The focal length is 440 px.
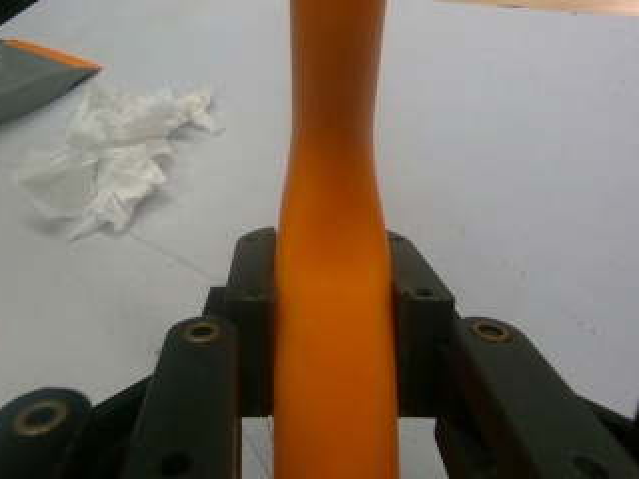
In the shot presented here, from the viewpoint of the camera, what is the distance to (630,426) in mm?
65

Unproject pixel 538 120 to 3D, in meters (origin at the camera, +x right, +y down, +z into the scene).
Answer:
(0.128, -0.070, 0.266)

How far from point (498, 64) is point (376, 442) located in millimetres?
299

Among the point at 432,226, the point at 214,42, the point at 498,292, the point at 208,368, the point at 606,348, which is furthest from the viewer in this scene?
the point at 214,42

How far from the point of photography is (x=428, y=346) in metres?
0.079

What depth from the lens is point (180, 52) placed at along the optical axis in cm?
38.5

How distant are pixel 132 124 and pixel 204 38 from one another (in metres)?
0.160

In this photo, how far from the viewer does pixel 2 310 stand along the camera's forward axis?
23.9 centimetres

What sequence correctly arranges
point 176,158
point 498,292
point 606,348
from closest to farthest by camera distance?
point 606,348, point 498,292, point 176,158

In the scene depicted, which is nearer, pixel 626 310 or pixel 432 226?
pixel 626 310

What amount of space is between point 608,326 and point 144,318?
0.701ft

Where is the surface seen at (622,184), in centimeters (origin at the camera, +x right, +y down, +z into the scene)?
(15.1, -2.8, 23.0)

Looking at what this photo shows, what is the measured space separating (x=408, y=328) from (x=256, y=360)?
28mm

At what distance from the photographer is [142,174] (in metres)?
0.262

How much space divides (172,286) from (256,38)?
250 mm

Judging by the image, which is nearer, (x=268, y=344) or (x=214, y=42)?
(x=268, y=344)

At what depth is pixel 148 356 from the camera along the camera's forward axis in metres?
0.210

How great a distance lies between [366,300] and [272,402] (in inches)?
0.99

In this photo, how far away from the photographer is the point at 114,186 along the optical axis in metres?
0.259

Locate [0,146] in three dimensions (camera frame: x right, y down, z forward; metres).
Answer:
(-0.269, -0.079, 0.342)

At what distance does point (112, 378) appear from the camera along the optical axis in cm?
20.5

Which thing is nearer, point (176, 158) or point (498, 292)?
point (498, 292)

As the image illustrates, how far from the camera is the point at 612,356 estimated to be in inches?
7.17
